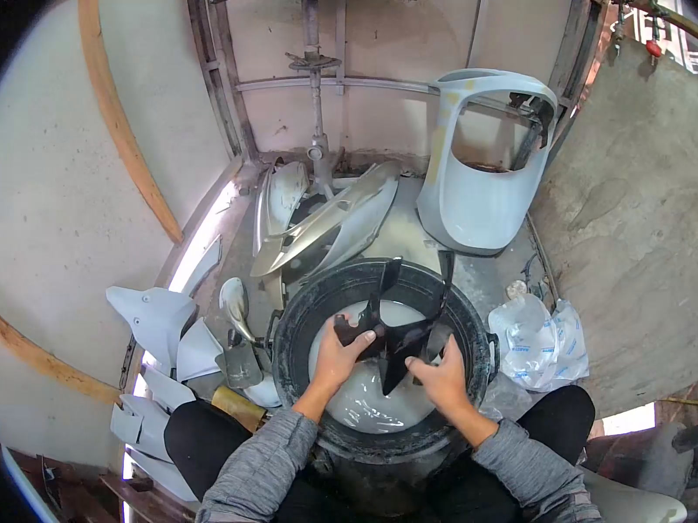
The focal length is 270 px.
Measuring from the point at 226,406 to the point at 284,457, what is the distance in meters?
0.37

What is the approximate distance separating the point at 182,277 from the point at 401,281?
753mm

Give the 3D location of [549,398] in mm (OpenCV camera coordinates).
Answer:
(345, 238, 323)

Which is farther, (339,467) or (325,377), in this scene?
(339,467)

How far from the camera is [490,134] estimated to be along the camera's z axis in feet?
3.06

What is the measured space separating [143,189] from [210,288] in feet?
1.40

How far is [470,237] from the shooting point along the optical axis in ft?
2.64

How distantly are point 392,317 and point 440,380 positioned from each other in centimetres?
35.9

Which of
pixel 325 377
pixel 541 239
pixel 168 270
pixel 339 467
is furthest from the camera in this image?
pixel 541 239

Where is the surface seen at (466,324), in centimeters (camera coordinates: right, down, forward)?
(27.2, 14.7, 57.1)

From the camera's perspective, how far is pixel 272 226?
792 millimetres

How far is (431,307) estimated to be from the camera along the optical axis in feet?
2.18

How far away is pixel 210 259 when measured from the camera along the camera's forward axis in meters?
0.93

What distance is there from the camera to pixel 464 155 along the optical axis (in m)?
1.05

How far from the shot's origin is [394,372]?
0.41 metres

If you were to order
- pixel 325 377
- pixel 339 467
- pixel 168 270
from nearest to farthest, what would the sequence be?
pixel 325 377
pixel 339 467
pixel 168 270

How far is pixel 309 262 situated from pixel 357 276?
243 millimetres

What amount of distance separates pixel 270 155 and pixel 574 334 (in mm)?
1388

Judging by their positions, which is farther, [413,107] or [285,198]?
[413,107]

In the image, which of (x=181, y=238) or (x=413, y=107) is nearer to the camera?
(x=181, y=238)

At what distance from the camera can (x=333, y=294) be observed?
0.67 metres

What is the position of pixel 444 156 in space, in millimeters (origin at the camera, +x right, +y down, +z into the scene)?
(277, -312, 713)

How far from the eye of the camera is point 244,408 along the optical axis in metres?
0.56
